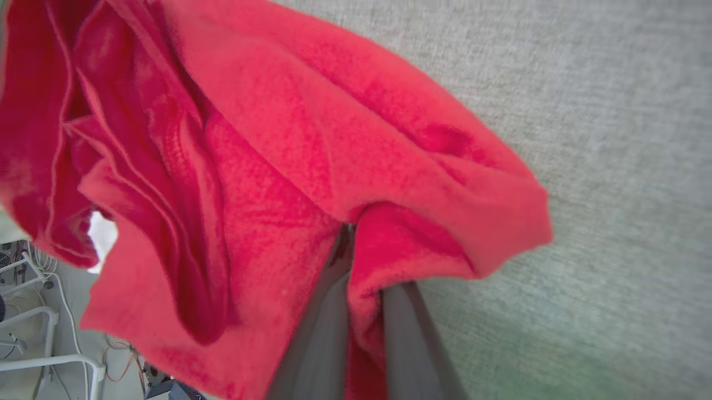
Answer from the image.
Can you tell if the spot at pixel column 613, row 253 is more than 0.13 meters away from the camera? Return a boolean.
false
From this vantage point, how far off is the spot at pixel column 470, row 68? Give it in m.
roughly 0.082 meters
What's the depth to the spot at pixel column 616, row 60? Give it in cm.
roughly 6.7 centimeters
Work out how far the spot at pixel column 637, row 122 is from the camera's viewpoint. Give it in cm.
roughly 6.5 centimeters
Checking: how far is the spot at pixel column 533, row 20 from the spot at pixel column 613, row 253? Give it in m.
roughly 0.068 meters
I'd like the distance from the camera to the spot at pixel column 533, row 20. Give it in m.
roughly 0.075 meters
